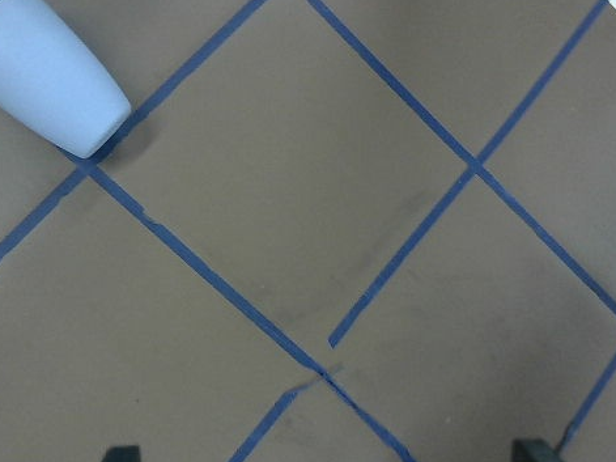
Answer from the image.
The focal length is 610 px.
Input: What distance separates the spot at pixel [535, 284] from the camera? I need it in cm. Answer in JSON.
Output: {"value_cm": 57.6}
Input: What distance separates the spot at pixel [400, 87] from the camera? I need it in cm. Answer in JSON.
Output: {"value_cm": 54.9}
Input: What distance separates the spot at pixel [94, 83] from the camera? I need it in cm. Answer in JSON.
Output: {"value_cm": 41.2}
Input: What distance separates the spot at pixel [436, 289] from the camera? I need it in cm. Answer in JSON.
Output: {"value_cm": 54.5}
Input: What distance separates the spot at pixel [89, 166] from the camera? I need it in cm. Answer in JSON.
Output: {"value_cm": 46.3}
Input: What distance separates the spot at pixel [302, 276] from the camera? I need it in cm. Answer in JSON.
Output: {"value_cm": 50.8}
